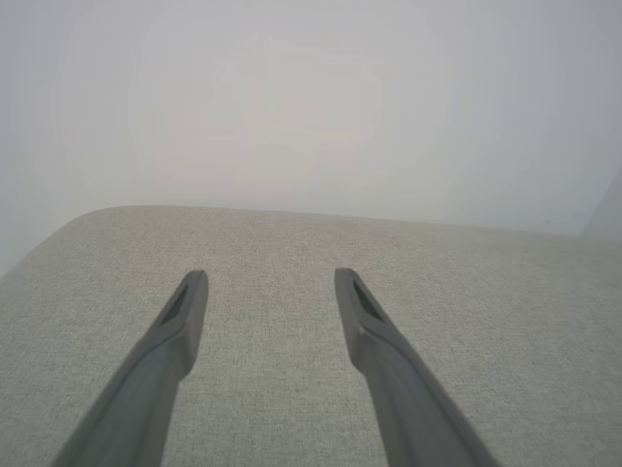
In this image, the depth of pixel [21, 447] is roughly 166 millimetres.
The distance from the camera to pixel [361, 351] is 81 millimetres.
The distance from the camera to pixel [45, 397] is 192 millimetres.
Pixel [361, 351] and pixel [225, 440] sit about 159 millimetres from each other.
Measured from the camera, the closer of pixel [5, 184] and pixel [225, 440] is pixel [225, 440].
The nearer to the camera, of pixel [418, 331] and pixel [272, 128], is pixel [418, 331].
